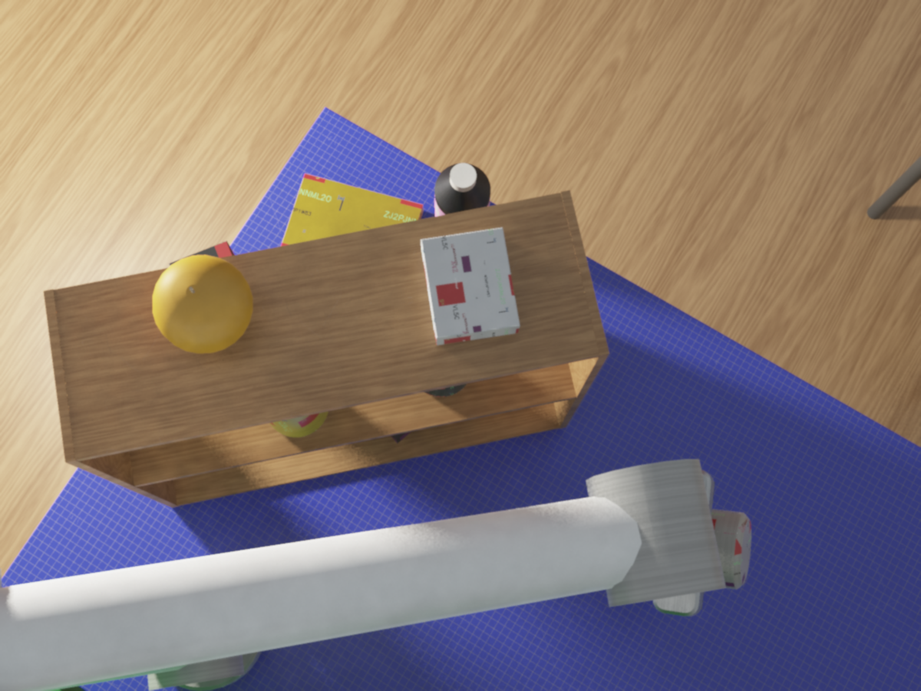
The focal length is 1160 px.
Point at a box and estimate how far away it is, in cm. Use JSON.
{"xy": [470, 286], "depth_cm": 101.1}
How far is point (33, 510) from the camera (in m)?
2.12
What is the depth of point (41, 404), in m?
2.16
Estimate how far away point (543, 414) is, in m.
1.40
